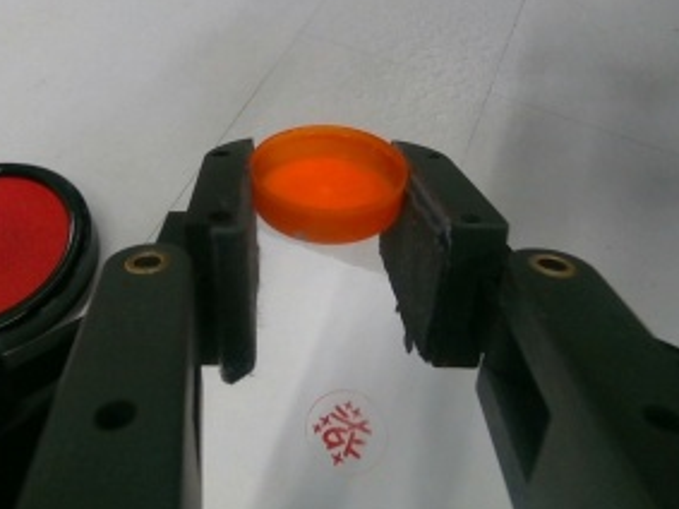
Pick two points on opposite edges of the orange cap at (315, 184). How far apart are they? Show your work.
Physical span ≈ 2.5 cm
Endpoints: (253, 184), (406, 184)
Span in the image = 406 - 253 = 153 px
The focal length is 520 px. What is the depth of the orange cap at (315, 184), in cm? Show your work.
Distance = focal length * physical span / span in the image = 520 * 2.5 / 153 = 8.5 cm
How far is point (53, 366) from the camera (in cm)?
6.9
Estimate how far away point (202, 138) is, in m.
0.213
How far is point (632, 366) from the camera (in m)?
0.053
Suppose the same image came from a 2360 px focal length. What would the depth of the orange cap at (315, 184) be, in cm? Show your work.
Distance = focal length * physical span / span in the image = 2360 * 2.5 / 153 = 38.6 cm
